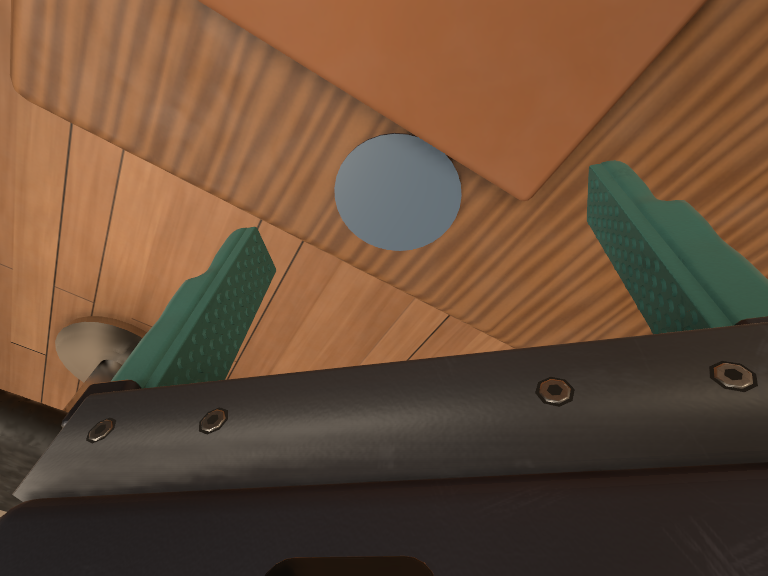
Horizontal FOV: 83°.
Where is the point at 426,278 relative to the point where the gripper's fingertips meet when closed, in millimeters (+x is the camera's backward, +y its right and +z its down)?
(-164, 20, 16)

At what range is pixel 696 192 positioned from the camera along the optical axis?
10.25 inches

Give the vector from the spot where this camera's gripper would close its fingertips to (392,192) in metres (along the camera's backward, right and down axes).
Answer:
(-0.123, -0.005, -0.037)

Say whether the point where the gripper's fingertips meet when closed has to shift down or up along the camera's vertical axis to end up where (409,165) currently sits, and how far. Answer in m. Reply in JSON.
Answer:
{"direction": "up", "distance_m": 0.051}

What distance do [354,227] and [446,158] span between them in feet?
0.246

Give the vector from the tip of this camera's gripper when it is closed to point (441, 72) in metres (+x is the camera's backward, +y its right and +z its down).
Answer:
(-0.070, 0.018, -0.086)

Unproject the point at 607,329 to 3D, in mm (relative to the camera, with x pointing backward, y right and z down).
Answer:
(-331, 169, 31)

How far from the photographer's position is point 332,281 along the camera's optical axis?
4.487 feet

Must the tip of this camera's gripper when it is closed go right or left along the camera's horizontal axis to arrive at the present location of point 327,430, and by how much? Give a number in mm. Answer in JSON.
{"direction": "left", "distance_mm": 19}

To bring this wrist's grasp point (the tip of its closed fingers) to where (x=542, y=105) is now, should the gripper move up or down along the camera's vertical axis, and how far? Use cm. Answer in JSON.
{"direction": "up", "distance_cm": 7.2}

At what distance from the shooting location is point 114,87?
0.250 m

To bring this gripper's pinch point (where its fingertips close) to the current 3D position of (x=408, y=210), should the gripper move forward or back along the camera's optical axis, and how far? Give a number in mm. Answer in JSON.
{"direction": "forward", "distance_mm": 130}

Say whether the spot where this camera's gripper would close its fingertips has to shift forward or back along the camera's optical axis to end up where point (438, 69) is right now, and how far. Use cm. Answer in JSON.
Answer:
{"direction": "forward", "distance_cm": 6.9}

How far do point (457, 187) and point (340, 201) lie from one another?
7.4cm

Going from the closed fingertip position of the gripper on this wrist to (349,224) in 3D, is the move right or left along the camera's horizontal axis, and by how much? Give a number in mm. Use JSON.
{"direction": "left", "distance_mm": 34}

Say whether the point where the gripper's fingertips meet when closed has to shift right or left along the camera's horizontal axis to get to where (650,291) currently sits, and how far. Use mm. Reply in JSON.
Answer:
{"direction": "right", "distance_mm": 50}

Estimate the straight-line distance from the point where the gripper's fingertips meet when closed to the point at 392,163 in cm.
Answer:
12.3

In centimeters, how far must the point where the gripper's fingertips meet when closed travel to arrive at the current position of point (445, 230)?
14.1

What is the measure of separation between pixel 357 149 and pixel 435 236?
76mm

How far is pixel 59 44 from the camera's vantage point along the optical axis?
0.238 m
